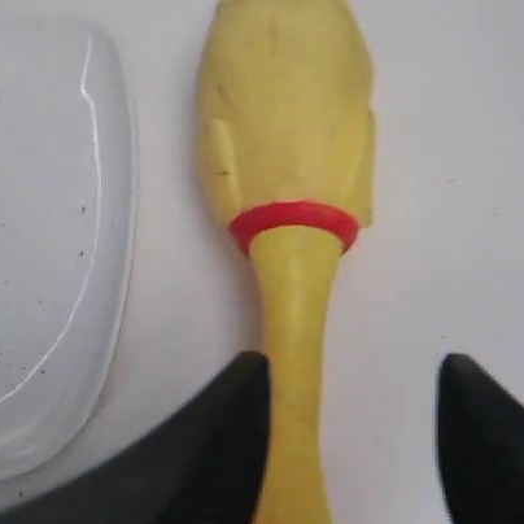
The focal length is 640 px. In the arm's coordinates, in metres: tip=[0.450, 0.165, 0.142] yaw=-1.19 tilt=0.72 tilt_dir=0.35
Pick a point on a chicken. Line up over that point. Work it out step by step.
Chicken: at (291, 139)
Where the gripper would land: (333, 470)
Error right in the picture ≈ -0.020 m
Error up in the picture ≈ 0.123 m
Picture right, in the arm's axes = (cos(yaw), sin(yaw)) = (cos(-1.19), sin(-1.19)) = (0.372, -0.928)
Picture up, in the arm's axes = (-sin(yaw), cos(yaw)) = (0.928, 0.372)
Move = error right × picture right + error up × picture up = -0.020 × (0.372, -0.928) + 0.123 × (0.928, 0.372) = (0.107, 0.064) m
Target = tip + move = (0.450, 0.165) + (0.107, 0.064) = (0.557, 0.229) m
Length of the move = √(0.107² + 0.064²) = 0.125 m
Lined up before moving (within 0.02 m)? 0.125 ≥ 0.02, so no
